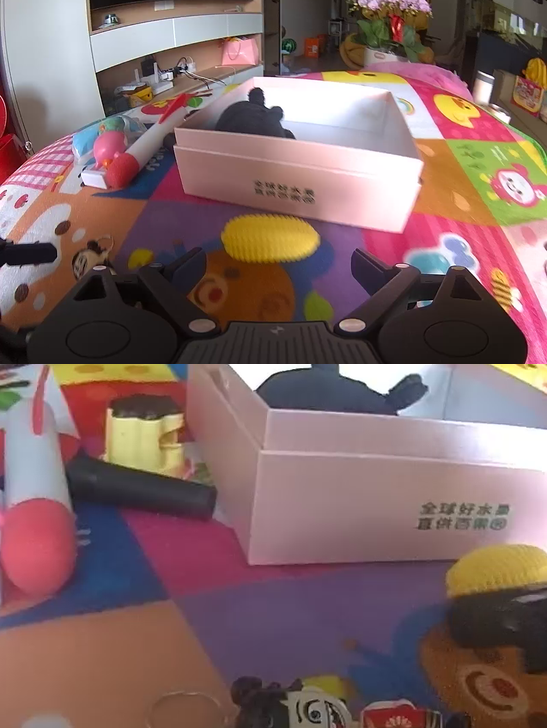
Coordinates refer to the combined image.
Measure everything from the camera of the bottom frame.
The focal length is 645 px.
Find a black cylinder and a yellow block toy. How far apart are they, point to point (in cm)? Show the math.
Black cylinder: at (139, 488), depth ≈ 29.8 cm
Yellow block toy: at (144, 432), depth ≈ 31.0 cm
Offset across the image ≈ 3.1 cm
Depth offset = 31.0 − 29.8 = 1.2 cm
Straight-line distance = √(offset across the image² + depth offset²) = √(3.1² + 1.2²) = 3.3 cm
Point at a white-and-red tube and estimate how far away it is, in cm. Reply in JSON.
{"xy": [36, 496], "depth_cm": 25.2}
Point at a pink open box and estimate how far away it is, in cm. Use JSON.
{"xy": [354, 496], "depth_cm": 26.2}
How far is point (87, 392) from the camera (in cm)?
44.3
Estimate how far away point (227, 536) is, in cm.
29.4
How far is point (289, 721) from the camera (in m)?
0.150
